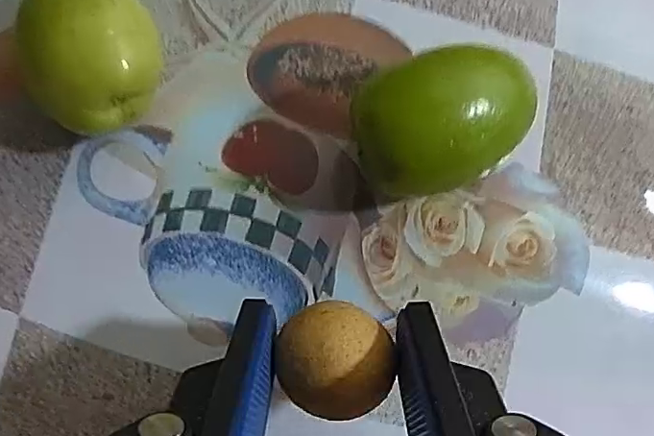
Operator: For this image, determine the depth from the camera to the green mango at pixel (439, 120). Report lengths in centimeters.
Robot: The camera is 13.4 cm from the green mango at pixel (439, 120).
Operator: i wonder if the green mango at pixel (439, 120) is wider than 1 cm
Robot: Yes
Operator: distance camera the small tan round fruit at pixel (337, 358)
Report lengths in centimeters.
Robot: About 10.6 cm.
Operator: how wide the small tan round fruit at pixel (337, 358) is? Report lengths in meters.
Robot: Roughly 0.023 m.
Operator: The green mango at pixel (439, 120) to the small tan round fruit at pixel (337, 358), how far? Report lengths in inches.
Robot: I get 2.3 in.
